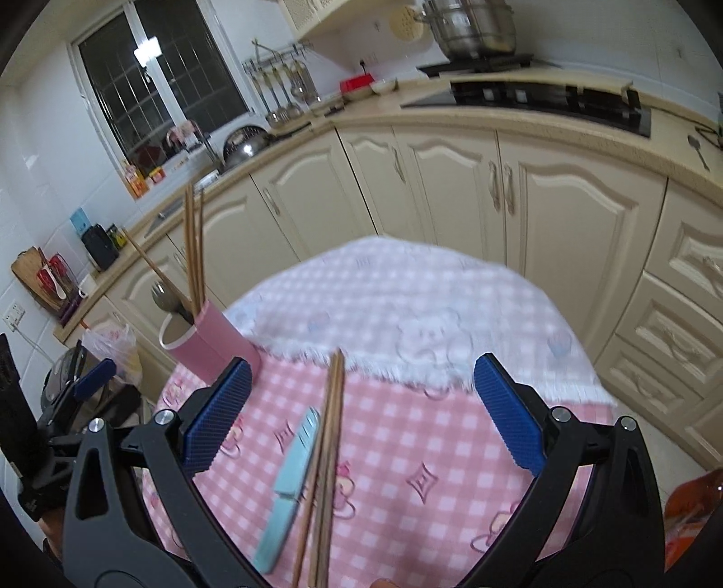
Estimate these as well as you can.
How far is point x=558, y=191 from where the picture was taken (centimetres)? approx. 47.9 cm
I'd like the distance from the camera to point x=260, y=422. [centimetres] approx. 26.3 cm
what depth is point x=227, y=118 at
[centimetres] approx. 136.5 cm
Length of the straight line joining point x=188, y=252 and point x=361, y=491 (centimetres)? approx. 29.1 cm
